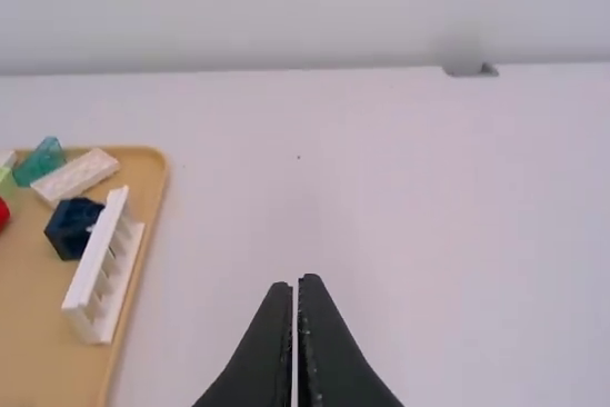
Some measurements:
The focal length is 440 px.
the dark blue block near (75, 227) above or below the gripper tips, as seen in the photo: above
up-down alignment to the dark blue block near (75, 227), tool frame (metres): 0.106 down
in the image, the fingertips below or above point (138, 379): above
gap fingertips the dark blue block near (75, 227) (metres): 0.247
